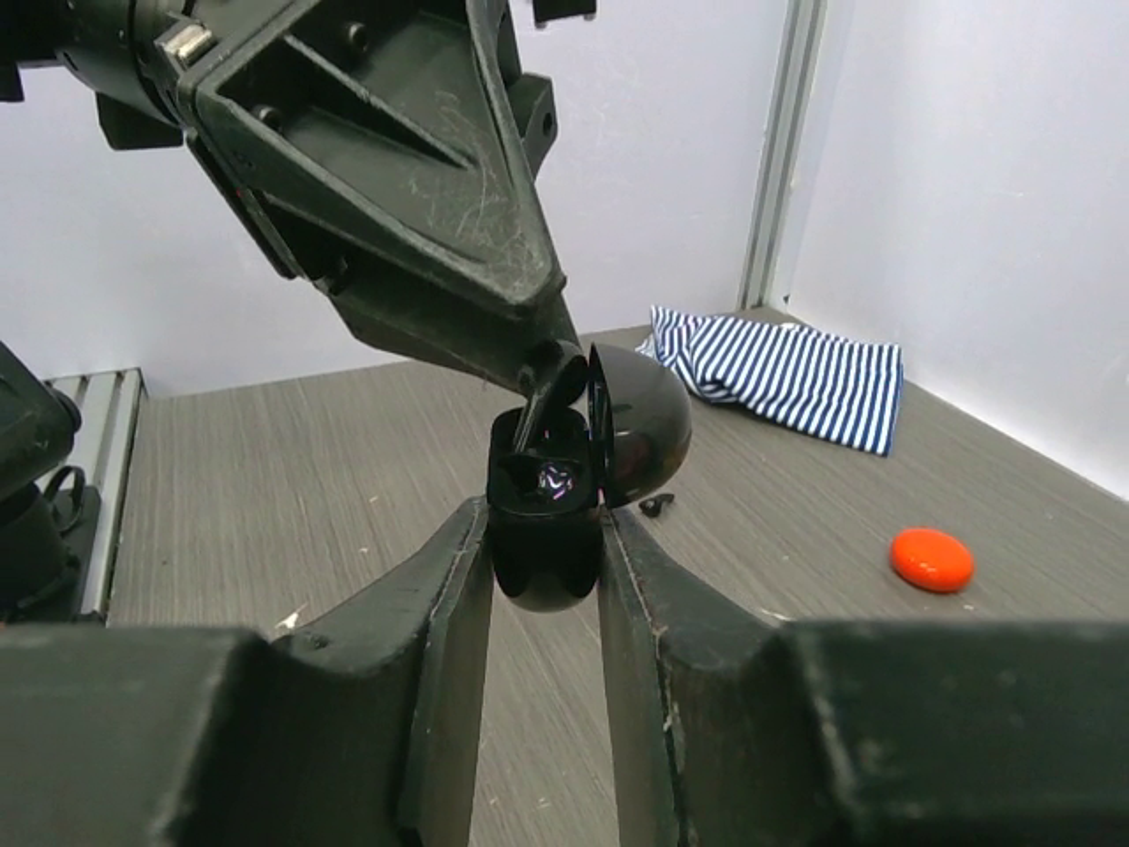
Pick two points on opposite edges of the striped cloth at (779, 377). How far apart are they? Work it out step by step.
Actual span ≈ 25.2 cm
Endpoints: (639, 349), (898, 402)
Span in pixels = √((898 - 639)² + (402 - 349)²) = 264 px
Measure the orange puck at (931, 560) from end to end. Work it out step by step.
Actual span ≈ 4.8 cm
Endpoints: (891, 560), (972, 560)
Span in pixels = 972 - 891 = 81 px
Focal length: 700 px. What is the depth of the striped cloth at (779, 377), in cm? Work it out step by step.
Distance from the camera = focal length × actual span / span in pixels = 700 × 25.2 / 264 = 66.8 cm
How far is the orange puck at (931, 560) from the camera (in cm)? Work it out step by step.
Distance from the camera = focal length × actual span / span in pixels = 700 × 4.8 / 81 = 41.5 cm
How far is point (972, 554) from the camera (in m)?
0.47
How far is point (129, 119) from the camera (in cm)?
23.9
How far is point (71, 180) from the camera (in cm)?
57.0
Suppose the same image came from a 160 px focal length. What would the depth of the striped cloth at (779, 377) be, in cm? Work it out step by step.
Distance from the camera = focal length × actual span / span in pixels = 160 × 25.2 / 264 = 15.3 cm
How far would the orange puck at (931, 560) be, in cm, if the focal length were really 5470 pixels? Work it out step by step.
Distance from the camera = focal length × actual span / span in pixels = 5470 × 4.8 / 81 = 324.1 cm
